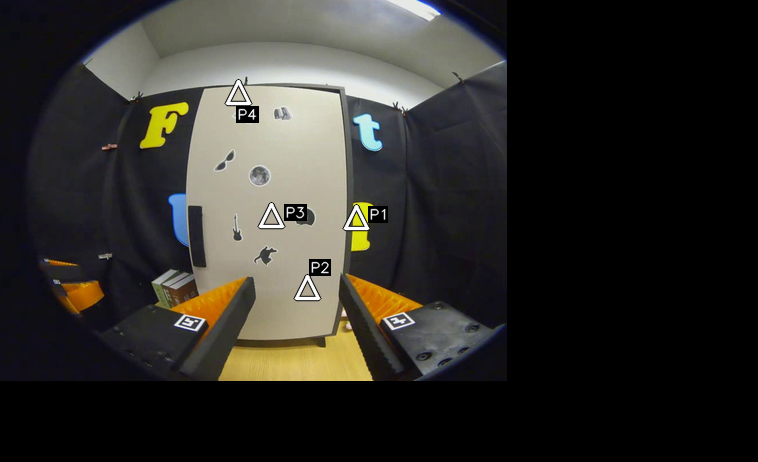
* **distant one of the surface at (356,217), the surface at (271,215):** The surface at (356,217).
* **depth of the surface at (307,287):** 37.7 cm.
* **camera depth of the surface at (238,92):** 41.4 cm.
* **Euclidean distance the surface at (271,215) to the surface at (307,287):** 22.7 cm.
